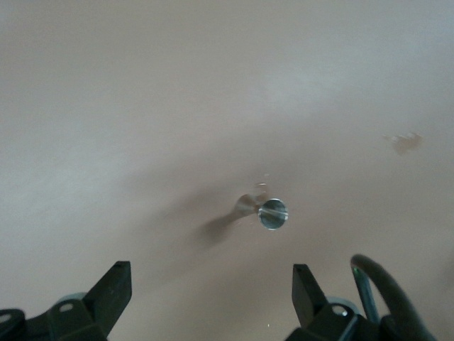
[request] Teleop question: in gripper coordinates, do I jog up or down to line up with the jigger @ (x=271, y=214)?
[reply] In the gripper's frame, pointing straight at the jigger @ (x=271, y=214) requires the gripper to move down.
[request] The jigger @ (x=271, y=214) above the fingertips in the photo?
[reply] Yes.
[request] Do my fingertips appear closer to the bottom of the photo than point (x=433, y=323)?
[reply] No.
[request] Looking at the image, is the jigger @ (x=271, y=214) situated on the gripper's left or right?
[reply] To bring the tool in line with the jigger @ (x=271, y=214), nudge it right.
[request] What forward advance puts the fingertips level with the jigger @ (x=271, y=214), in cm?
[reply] The forward distance from the fingertips along the approach axis to the jigger @ (x=271, y=214) is 27.9 centimeters.
